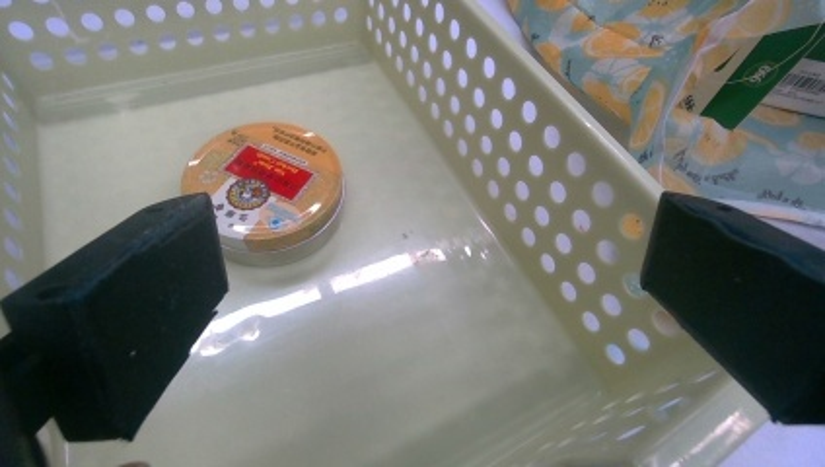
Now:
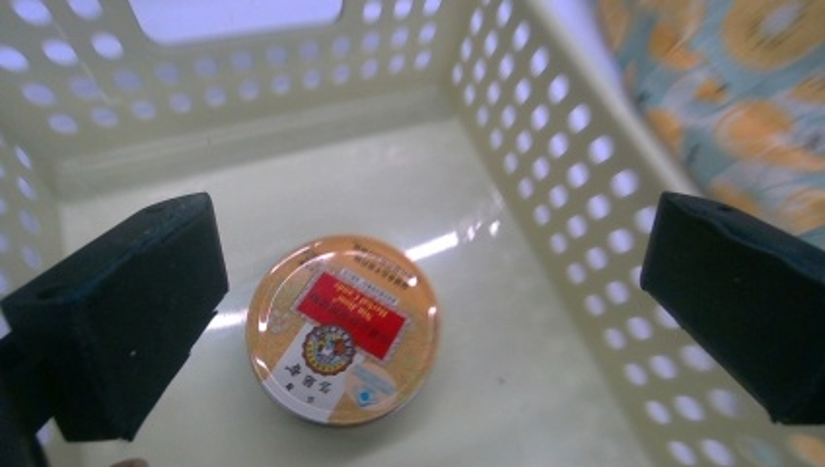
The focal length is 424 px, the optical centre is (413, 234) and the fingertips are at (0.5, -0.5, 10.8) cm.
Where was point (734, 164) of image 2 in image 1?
[594, 64]
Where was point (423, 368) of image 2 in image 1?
[324, 205]
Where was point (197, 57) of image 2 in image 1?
[149, 5]
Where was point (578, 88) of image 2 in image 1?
out of view
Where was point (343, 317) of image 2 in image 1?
[262, 173]
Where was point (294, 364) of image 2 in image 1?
[219, 203]
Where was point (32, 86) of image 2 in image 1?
[15, 23]
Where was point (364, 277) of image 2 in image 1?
[281, 148]
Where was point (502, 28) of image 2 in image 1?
out of view
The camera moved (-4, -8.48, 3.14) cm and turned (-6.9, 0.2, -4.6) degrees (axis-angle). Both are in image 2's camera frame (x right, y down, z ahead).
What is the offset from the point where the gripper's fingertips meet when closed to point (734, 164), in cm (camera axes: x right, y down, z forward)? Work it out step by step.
Match in image 1: (594, 64)
Lens distortion: small
With the camera's turn undone = (594, 64) rotated by (6.9, -0.2, 4.6) degrees = (618, 18)
Disparity in y = 18 - 164 = -146 px
Pixels from centre = 18 - 234 = -216 px
Depth = (focal length * move down - pixels from centre * move ahead) / disparity = (424 * (-8.48) - (-216) * 3.14) / (-146) = (-3595.52 - (-678.24)) / (-146) = -2917.28 / (-146) = 20.0 cm
Right of the camera: about 15.4 cm
Down from the camera: about -3.3 cm
Offset = (right, down, depth) - fingertips = (15.4, -3.3, 20.0) - (0.5, -0.5, 10.8) = (14.9, -2.8, 9.2) cm
Is that point where the fingertips would close? no
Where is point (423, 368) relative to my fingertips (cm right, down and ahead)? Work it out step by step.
Match in image 1: (324, 205)
Lens distortion: small
With the camera's turn undone = (324, 205) rotated by (6.9, -0.2, 4.6) degrees = (326, 146)
Disparity in y = 146 - 368 = -222 px
Pixels from centre = 146 - 234 = -88 px
Depth = (focal length * move down - pixels from centre * move ahead) / disparity = (424 * (-8.48) - (-88) * 3.14) / (-222) = (-3595.52 - (-276.32)) / (-222) = -3319.2 / (-222) = 15.0 cm
Right of the camera = (x - centre x) * depth / focal length = (423 - 413) * 15.0 / 424 = 0.4 cm
Down from the camera = (y - centre y) * depth / focal length = (368 - 234) * 15.0 / 424 = 4.7 cm
Offset = (right, down, depth) - fingertips = (0.4, 4.7, 15.0) - (0.5, -0.5, 10.8) = (-0.1, 5.2, 4.2) cm
Is that point where the fingertips would close? no
